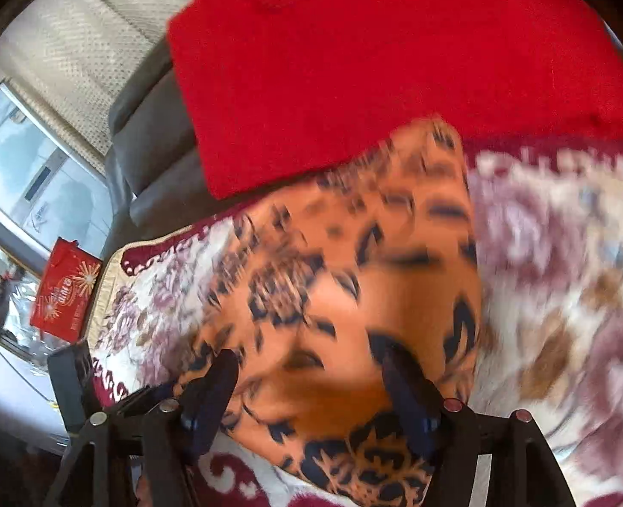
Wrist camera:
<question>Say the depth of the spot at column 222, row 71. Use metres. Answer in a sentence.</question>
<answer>The distance between the lens and the spot at column 222, row 71 is 0.37 m.</answer>
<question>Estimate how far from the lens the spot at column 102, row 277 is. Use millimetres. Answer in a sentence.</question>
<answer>The spot at column 102, row 277 sits 688 mm from the camera.</answer>
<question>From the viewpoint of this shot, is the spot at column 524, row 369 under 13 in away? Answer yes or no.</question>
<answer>yes</answer>
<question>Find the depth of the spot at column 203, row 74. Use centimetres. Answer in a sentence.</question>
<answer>The distance between the lens and the spot at column 203, row 74 is 38 cm.</answer>
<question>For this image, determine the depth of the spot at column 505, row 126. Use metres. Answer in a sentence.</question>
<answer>Looking through the camera, the spot at column 505, row 126 is about 0.24 m away.</answer>
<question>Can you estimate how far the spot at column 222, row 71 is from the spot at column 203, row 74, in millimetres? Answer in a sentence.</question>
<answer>The spot at column 203, row 74 and the spot at column 222, row 71 sit about 48 mm from each other.</answer>
